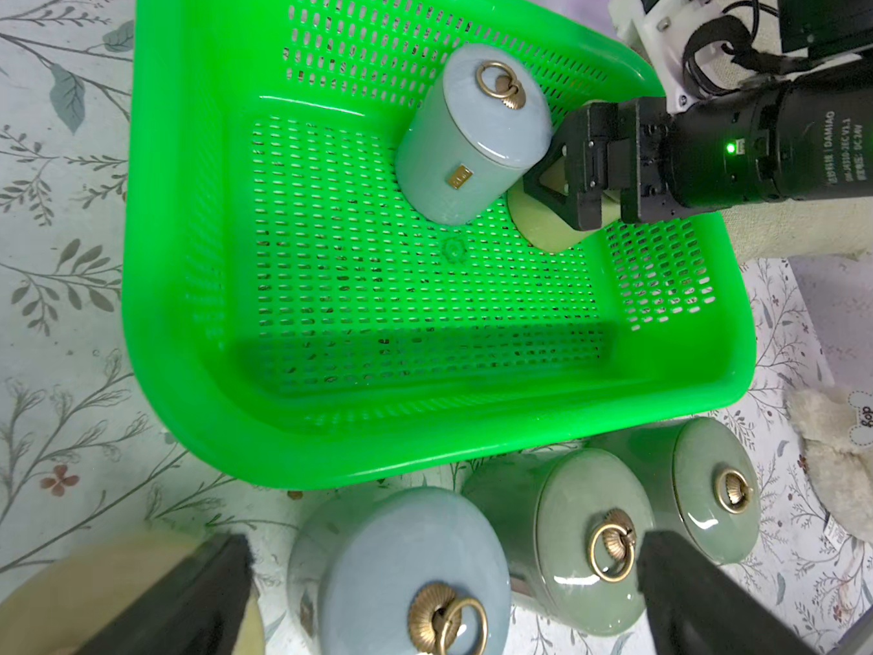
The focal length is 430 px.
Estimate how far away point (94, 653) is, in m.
0.062
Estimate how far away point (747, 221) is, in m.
0.359
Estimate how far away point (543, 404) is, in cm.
22.6
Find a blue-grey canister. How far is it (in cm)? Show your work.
Position in the image: (470, 140)
Edges: (419, 107), (525, 172)
Apparent span = √((525 - 419)² + (172 - 107)²) = 124 px
Actual span ≈ 7.8 cm
Depth = focal length × actual span / apparent span = 430 × 7.8 / 124 = 27.0 cm
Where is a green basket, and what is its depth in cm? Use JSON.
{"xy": [470, 448], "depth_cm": 18.0}
